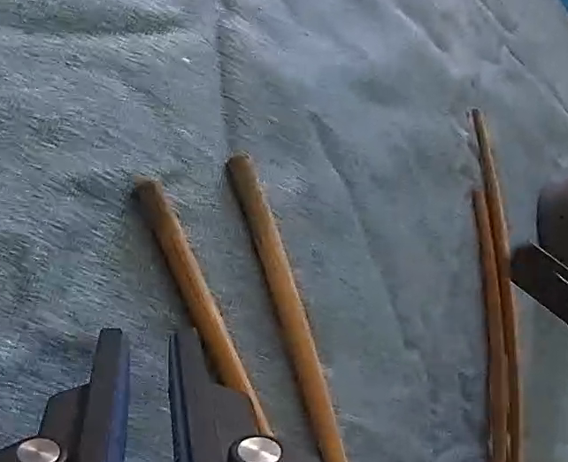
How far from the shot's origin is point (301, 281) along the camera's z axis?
0.18 m

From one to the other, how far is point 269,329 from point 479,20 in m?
0.28

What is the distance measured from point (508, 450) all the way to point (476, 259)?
0.358 ft

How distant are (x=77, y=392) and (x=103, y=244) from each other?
4.7 cm

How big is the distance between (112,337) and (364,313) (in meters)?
0.11

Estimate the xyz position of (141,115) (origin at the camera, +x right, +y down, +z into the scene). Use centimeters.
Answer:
(-4.0, -3.3, 14.7)

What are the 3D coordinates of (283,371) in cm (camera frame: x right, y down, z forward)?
(0.1, 4.4, 16.8)

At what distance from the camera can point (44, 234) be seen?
0.401 ft

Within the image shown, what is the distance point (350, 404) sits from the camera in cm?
18.8

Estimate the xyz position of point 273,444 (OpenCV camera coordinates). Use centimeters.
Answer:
(0.0, 3.4, 8.2)

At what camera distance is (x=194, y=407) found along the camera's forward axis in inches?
3.55

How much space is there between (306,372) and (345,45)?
0.440 feet

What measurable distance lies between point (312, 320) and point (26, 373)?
96 millimetres

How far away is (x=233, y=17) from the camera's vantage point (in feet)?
0.59

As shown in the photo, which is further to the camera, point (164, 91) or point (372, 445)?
point (372, 445)

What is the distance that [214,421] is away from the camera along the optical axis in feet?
0.29

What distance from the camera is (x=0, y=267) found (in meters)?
0.11

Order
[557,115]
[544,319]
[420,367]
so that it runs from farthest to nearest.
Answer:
[557,115]
[544,319]
[420,367]

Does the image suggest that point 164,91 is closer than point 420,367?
Yes

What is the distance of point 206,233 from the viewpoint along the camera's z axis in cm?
15.6

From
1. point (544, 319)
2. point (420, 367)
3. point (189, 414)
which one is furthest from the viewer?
point (544, 319)

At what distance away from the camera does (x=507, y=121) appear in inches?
13.14

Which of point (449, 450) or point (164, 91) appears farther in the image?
point (449, 450)
